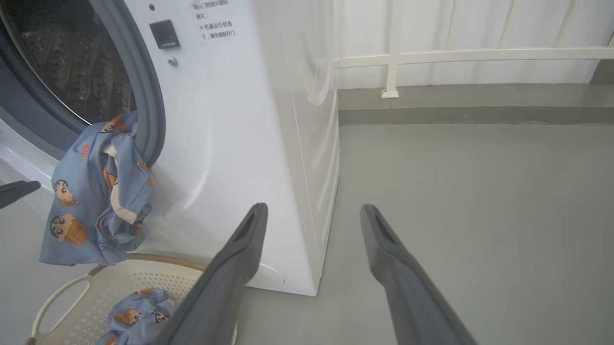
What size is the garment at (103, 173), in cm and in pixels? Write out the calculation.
Actual size ~ 20.5 cm
Edge pixels: (90, 263), (112, 119)
Size in pixels = sqrt((112 - 90)**2 + (263 - 119)**2) = 146 px
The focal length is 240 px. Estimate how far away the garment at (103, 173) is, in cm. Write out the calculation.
Depth = focal length * actual size / size in pixels = 240 * 20.5 / 146 = 33.7 cm
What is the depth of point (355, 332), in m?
0.396
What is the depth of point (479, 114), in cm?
83.4
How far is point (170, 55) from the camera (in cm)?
21.2
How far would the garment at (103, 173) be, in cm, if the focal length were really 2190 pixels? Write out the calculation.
Depth = focal length * actual size / size in pixels = 2190 * 20.5 / 146 = 307.5 cm
